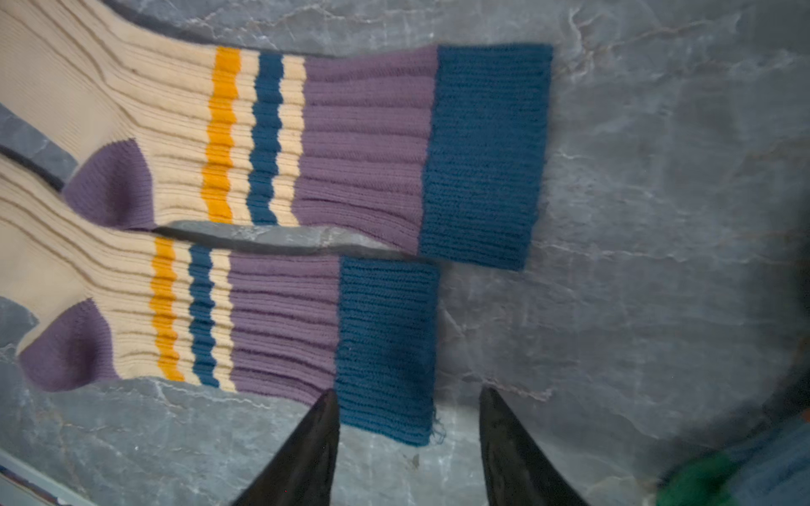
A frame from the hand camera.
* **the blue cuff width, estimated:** 43 mm
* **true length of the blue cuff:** 70 mm
